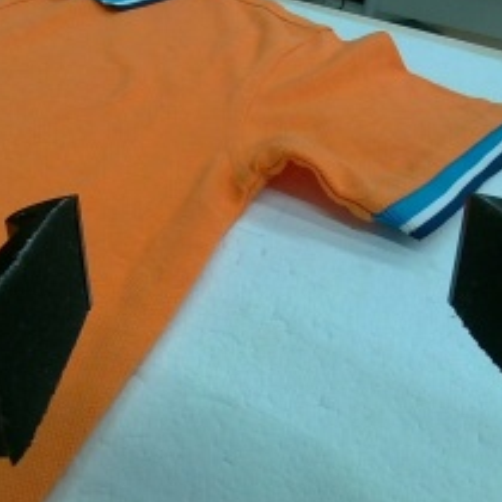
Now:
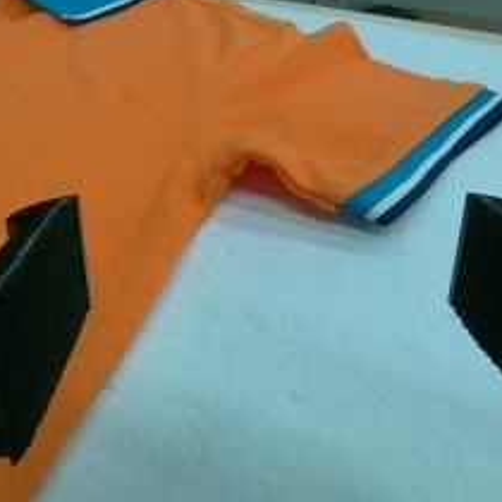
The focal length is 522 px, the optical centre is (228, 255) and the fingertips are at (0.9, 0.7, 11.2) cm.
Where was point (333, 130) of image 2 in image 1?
[369, 139]
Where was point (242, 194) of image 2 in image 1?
[277, 195]
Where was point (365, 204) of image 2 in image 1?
[401, 215]
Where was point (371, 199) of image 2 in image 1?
[407, 211]
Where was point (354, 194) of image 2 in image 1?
[391, 205]
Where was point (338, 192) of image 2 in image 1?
[374, 201]
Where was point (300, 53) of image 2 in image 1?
[338, 59]
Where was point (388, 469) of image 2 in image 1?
[414, 482]
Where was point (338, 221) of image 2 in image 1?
[372, 230]
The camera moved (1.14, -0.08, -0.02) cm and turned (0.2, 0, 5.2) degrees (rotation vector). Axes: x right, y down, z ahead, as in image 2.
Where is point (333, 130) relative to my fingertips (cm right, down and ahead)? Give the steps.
Match in image 1: (369, 139)
Lens distortion: small
Corrected for the turn = (369, 139) rotated by (-0.2, 0, -5.2) degrees = (358, 129)
Shift in x = 358 - 333 = 25 px
Pixels from centre = 358 - 228 = 130 px
Depth = (focal length * move right - pixels from centre * move ahead) / shift = (522 * 1.14 - 130 * (-0.02)) / 25 = (595.08 - (-2.6)) / 25 = 597.68 / 25 = 23.9 cm
Right of the camera = (x - centre x) * depth / focal length = (333 - 228) * 23.9 / 522 = 4.8 cm
Down from the camera = (y - centre y) * depth / focal length = (130 - 255) * 23.9 / 522 = -5.7 cm
Offset = (right, down, depth) - fingertips = (4.8, -5.7, 23.9) - (0.9, 0.7, 11.2) = (3.9, -6.4, 12.7) cm
Would the fingertips close on that exact spot? no
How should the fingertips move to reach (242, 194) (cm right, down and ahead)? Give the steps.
Match in image 1: (277, 195)
Lens distortion: small
Corrected for the turn = (277, 195) rotated by (-0.2, 0, -5.2) degrees = (271, 193)
Shift in x = 271 - 242 = 29 px
Pixels from centre = 271 - 228 = 43 px
Depth = (focal length * move right - pixels from centre * move ahead) / shift = (522 * 1.14 - 43 * (-0.02)) / 29 = (595.08 - (-0.86)) / 29 = 595.94 / 29 = 20.5 cm
Right of the camera = (x - centre x) * depth / focal length = (242 - 228) * 20.5 / 522 = 0.5 cm
Down from the camera = (y - centre y) * depth / focal length = (194 - 255) * 20.5 / 522 = -2.4 cm
Offset = (right, down, depth) - fingertips = (0.5, -2.4, 20.5) - (0.9, 0.7, 11.2) = (-0.4, -3.1, 9.3) cm
Would the fingertips close on that exact spot? no
